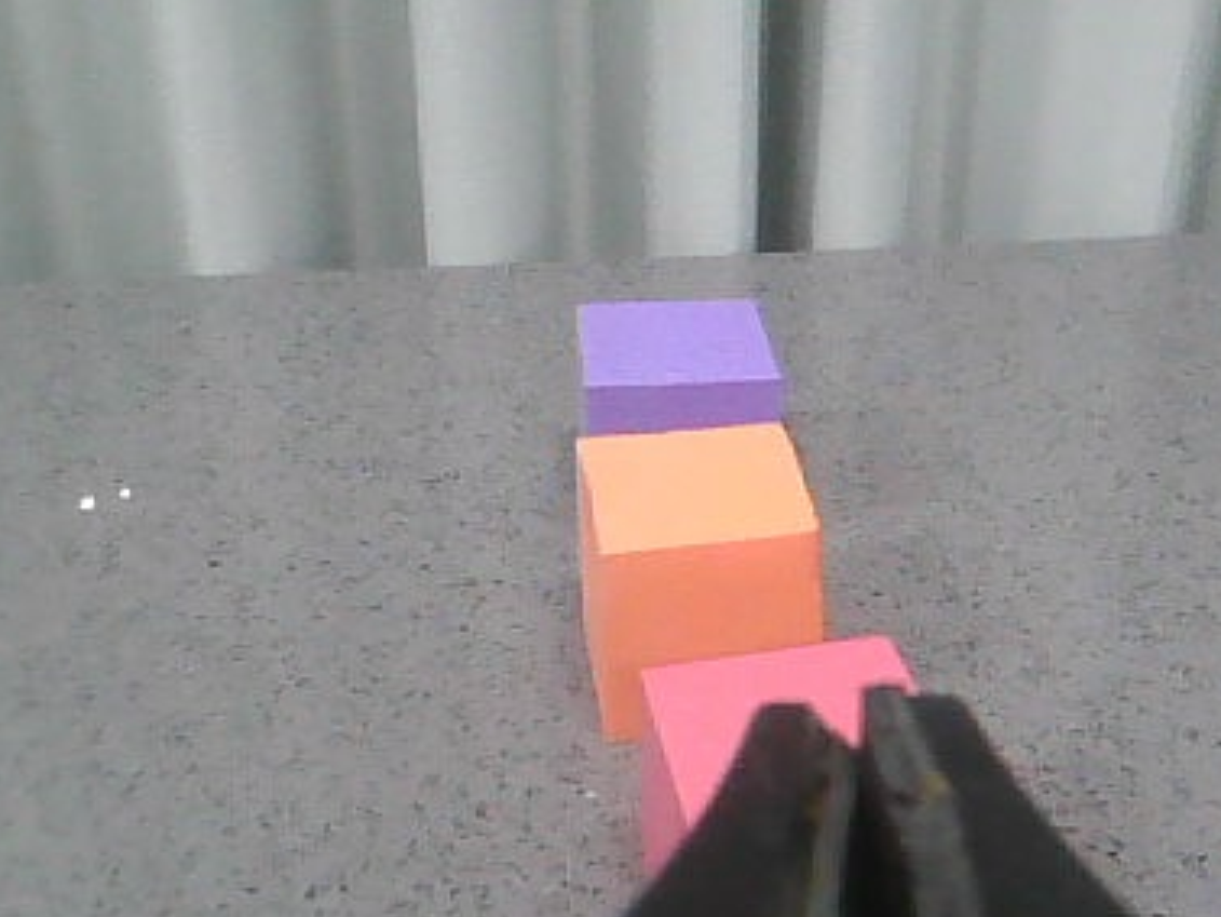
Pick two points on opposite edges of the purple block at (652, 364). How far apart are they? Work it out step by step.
Actual size ≈ 5.9 cm
Edges: (583, 369), (771, 357)
Size in the image = √((771 − 583)² + (369 − 357)²) = 188 px
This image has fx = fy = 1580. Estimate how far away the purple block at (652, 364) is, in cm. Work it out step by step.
Depth = focal length × actual size / size in the image = 1580 × 5.9 / 188 = 49.6 cm
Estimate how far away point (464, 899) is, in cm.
37.7
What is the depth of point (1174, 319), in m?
0.68
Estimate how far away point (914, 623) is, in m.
0.48
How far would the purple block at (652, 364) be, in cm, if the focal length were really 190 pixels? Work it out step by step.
Depth = focal length × actual size / size in the image = 190 × 5.9 / 188 = 6.0 cm
